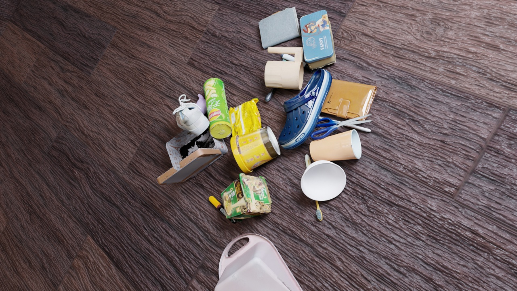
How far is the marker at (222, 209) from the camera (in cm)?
114.7
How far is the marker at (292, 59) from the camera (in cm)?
114.9
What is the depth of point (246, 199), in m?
1.017
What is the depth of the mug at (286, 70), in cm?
109.9
